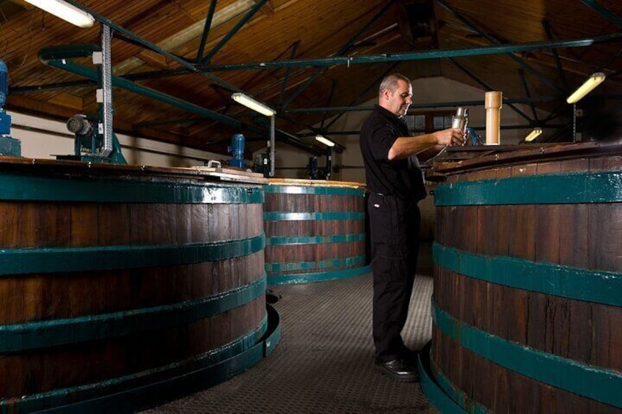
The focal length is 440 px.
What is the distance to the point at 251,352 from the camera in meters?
3.10

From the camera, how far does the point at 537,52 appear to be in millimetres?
10477

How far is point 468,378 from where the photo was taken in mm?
2084

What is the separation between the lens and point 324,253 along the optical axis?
22.4 ft

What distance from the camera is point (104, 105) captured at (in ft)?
17.0

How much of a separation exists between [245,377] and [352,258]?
4554 mm

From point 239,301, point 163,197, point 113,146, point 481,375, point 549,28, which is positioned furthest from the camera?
point 549,28

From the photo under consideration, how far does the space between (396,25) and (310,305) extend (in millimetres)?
9348

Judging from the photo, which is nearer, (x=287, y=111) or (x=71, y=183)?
(x=71, y=183)

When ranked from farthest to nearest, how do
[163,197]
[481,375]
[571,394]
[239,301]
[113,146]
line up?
[113,146], [239,301], [163,197], [481,375], [571,394]

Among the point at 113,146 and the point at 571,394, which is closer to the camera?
the point at 571,394

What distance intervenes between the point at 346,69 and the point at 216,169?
36.7 ft

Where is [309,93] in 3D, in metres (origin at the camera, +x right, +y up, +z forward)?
(-0.06, 3.58, 14.02)

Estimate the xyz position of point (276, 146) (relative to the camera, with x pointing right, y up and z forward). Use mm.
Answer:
(-1393, 2434, 17781)

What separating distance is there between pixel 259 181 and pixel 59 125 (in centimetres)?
758

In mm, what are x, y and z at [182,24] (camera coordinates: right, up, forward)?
(-2183, 3097, 7543)

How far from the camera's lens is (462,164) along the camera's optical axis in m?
2.06

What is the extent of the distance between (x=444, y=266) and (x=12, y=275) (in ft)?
6.87

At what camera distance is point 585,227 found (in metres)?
1.51

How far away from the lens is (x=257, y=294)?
330cm

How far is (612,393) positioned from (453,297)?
33.5 inches

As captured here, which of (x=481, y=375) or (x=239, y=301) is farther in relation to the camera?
(x=239, y=301)

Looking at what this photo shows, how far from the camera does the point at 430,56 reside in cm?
759
